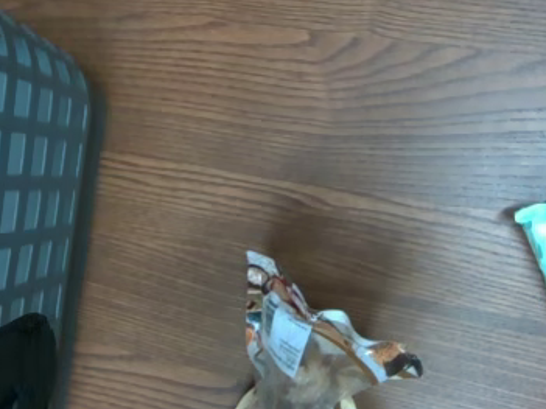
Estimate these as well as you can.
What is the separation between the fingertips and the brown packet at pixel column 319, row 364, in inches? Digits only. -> 9.1
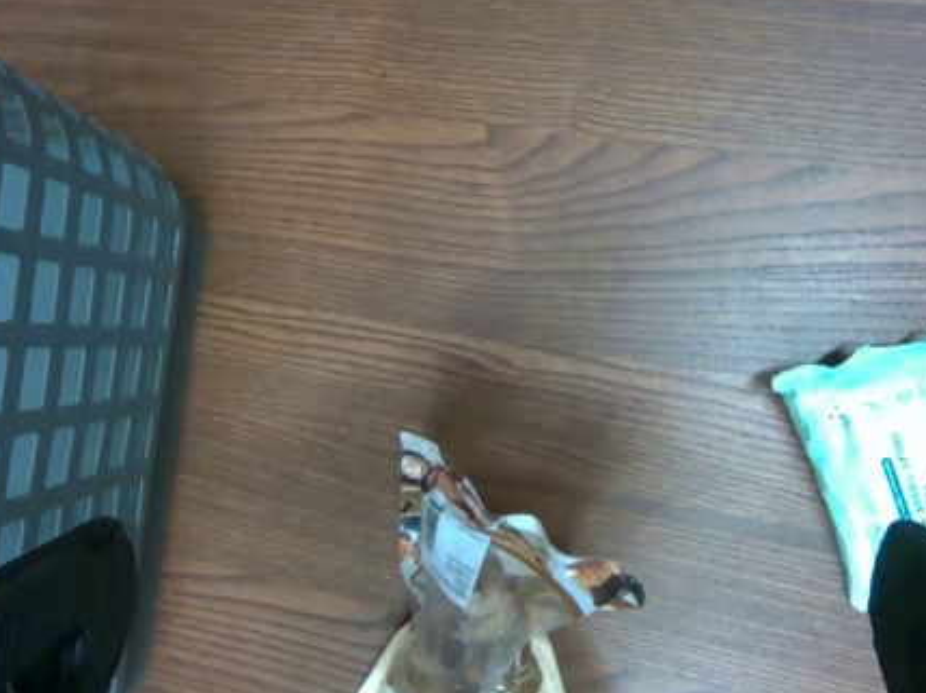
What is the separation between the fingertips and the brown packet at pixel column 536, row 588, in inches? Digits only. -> 8.7
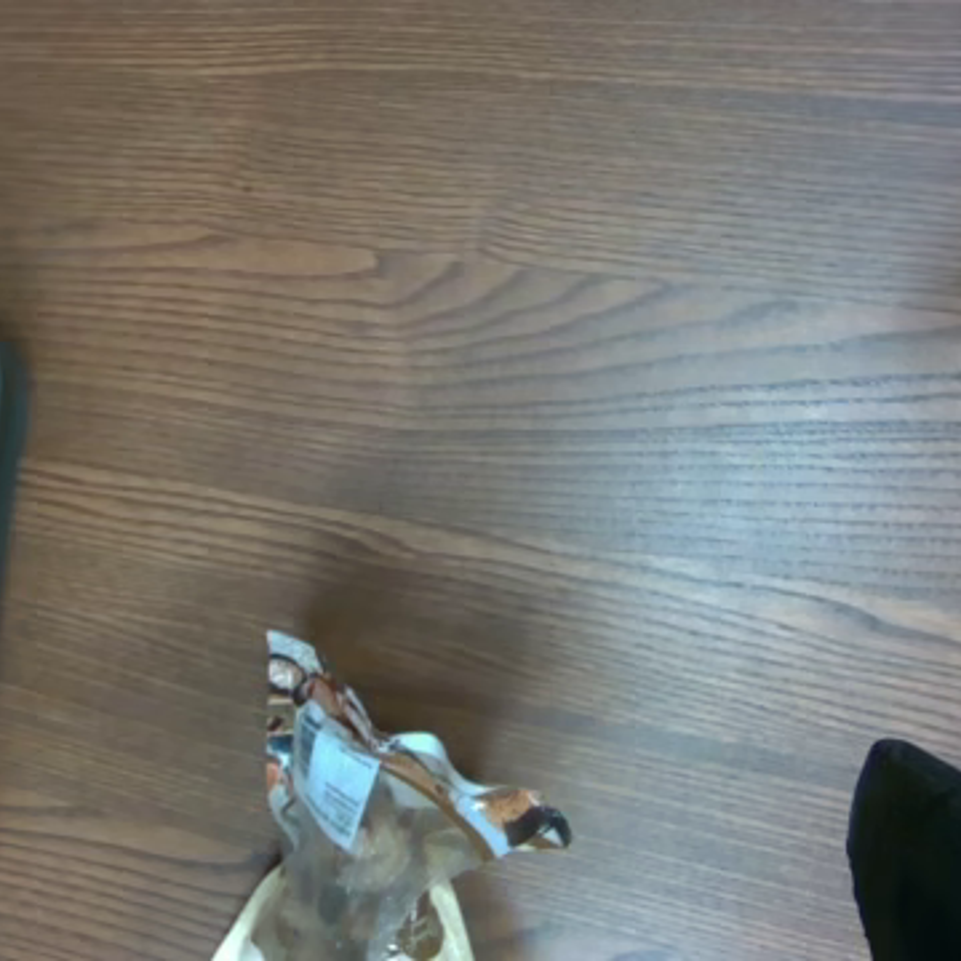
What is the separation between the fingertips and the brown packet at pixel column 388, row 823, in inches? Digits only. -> 8.9
